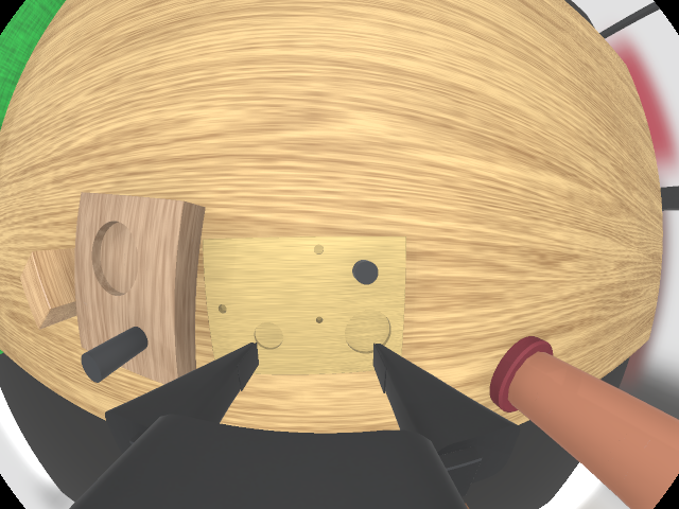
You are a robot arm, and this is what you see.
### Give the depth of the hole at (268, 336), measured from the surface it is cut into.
0.3 cm

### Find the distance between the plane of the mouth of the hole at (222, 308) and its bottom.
0.7 cm

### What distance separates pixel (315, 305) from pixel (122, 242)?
15.7 cm

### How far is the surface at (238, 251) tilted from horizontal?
0 degrees

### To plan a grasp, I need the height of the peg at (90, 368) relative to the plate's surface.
5.4 cm

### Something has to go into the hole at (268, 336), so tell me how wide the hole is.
2.2 cm

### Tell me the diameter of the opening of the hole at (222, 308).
0.7 cm

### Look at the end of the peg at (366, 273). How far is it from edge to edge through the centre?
1.6 cm

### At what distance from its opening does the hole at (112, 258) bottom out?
1.0 cm

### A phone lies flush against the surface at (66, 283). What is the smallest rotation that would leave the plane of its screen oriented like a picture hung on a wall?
0 degrees

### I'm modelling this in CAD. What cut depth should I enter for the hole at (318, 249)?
0.4 cm

